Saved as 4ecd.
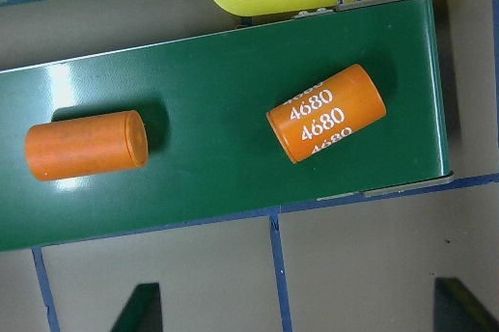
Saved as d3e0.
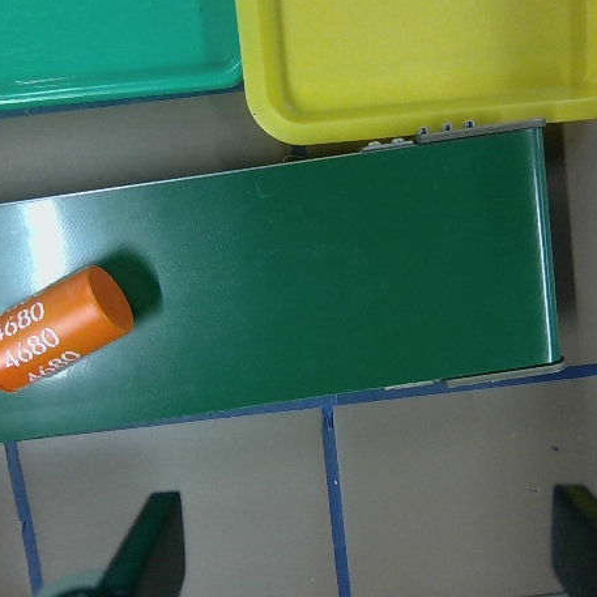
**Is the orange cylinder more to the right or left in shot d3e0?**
Left.

